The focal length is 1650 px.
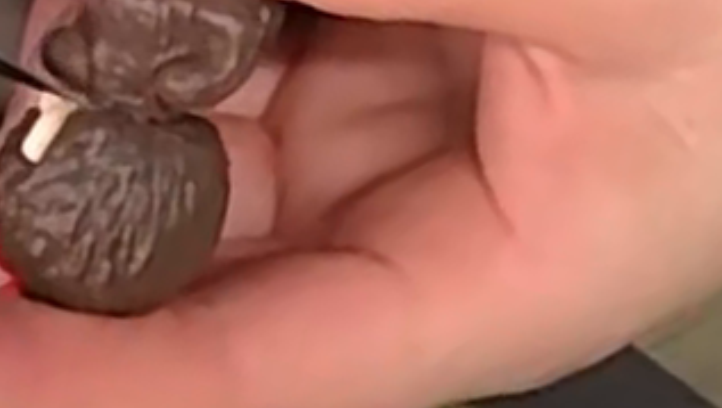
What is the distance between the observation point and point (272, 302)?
0.176 metres

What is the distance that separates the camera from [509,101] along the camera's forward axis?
0.612 feet

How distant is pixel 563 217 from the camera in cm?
18.4

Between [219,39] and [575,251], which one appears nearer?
[219,39]

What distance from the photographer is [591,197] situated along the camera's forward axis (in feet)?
0.610

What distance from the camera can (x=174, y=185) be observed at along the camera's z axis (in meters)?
0.166

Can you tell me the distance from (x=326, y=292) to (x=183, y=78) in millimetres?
31

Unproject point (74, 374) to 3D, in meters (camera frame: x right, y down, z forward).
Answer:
(-0.029, 0.017, 0.165)

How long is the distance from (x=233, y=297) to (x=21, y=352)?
0.024 m

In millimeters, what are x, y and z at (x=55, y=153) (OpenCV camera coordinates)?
(-31, -5, 164)

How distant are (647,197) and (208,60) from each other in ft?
0.180

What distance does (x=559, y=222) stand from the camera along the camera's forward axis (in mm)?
183

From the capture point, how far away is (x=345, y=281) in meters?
0.178

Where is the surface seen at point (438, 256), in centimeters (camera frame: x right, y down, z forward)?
(0.8, 0.6, 18.1)

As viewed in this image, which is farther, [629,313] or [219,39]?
[629,313]

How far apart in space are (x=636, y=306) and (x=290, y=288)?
0.039 m

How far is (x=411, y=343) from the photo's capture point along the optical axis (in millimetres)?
178

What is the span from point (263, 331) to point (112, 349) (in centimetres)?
1.7

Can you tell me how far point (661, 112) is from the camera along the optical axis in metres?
0.188
